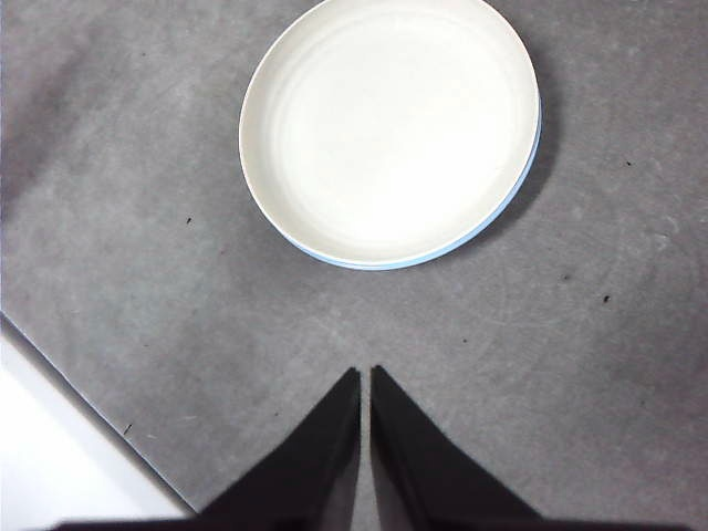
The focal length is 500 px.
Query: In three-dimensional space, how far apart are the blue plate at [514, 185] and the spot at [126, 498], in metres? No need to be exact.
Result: About 0.33 metres apart.
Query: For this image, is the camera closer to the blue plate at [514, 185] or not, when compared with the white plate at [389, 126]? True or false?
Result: True.
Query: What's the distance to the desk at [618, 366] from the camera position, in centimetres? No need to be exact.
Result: That's 28 centimetres.
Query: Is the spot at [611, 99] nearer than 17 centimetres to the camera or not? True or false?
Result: False.
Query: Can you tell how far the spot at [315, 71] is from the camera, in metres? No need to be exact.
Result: Approximately 0.39 metres.
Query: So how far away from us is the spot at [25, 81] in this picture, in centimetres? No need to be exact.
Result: That's 50 centimetres.
